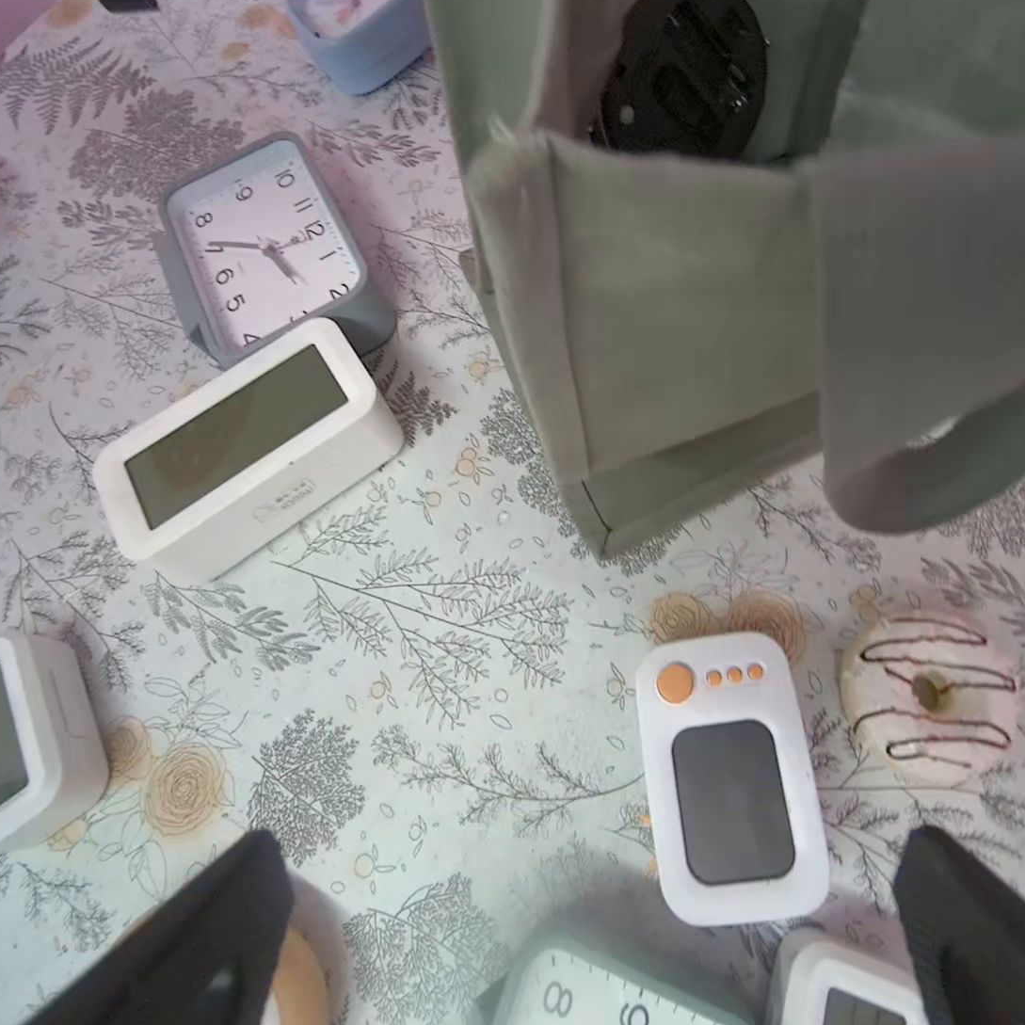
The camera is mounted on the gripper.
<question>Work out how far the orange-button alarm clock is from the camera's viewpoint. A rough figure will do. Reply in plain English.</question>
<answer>Seen from the camera, the orange-button alarm clock lies at a depth of 26 cm.</answer>
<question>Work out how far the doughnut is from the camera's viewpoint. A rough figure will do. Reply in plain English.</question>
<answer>Seen from the camera, the doughnut lies at a depth of 27 cm.</answer>
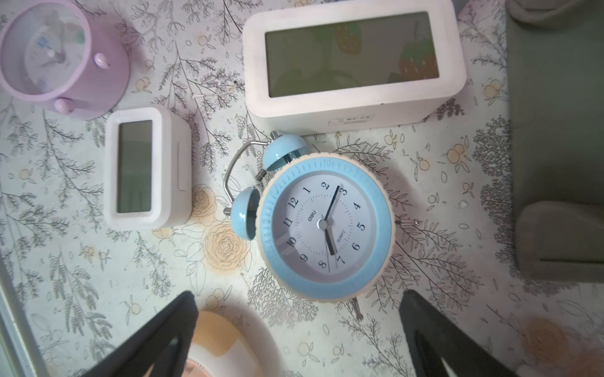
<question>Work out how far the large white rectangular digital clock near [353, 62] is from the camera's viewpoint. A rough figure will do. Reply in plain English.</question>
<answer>Seen from the camera, the large white rectangular digital clock near [353, 62] lies at a depth of 14 cm.</answer>
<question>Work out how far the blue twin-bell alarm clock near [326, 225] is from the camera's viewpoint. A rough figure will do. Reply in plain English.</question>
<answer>Seen from the camera, the blue twin-bell alarm clock near [326, 225] lies at a depth of 13 cm.</answer>
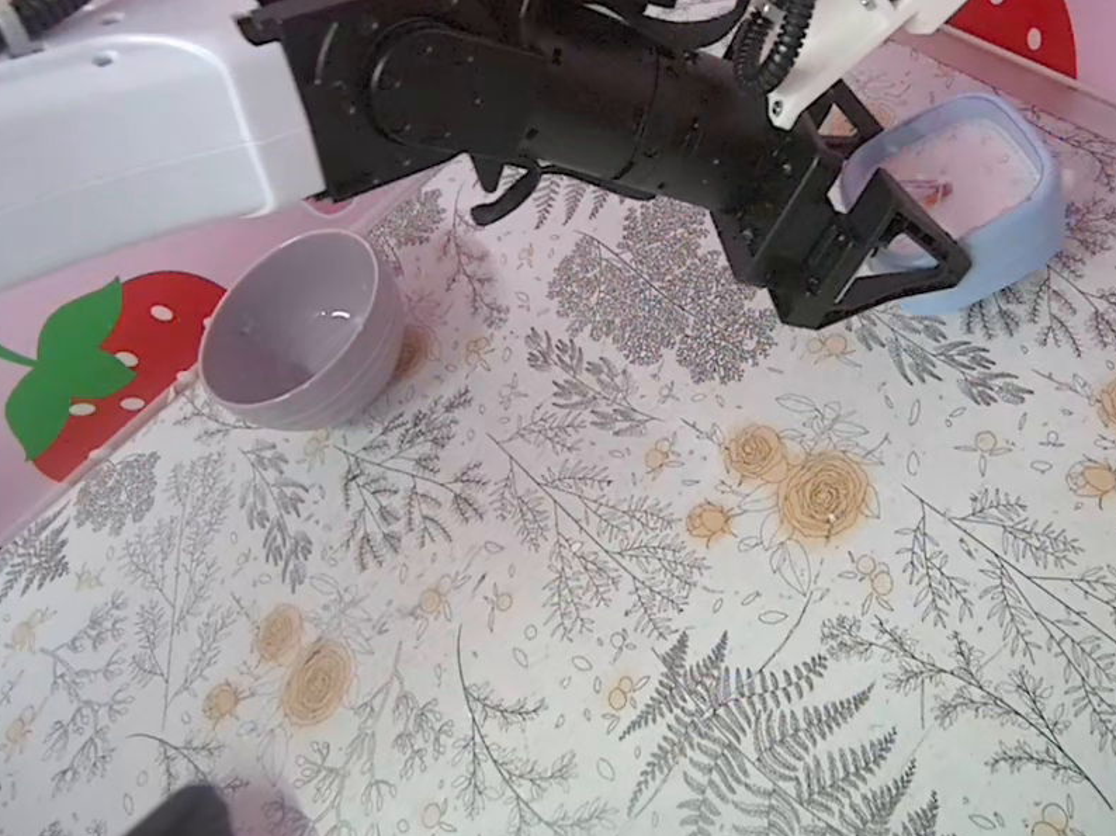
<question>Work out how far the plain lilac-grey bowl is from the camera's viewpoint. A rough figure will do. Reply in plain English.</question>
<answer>Seen from the camera, the plain lilac-grey bowl lies at a depth of 57 cm.</answer>
